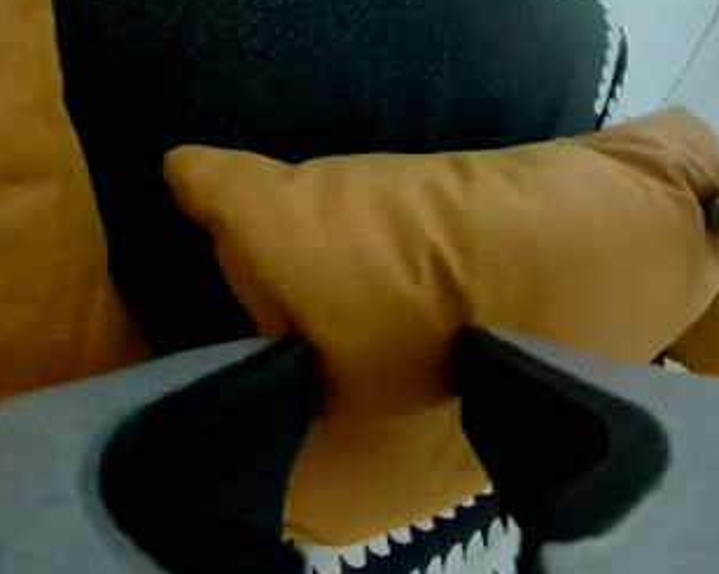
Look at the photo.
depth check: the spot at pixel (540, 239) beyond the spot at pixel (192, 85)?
no
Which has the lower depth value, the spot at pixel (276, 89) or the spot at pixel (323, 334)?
spot at pixel (323, 334)
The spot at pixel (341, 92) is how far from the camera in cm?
16.2
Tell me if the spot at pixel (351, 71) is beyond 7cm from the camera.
yes
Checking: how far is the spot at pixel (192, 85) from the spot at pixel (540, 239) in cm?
15.2
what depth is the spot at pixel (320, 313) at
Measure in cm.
9.9
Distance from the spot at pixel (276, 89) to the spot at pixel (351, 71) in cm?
4.1
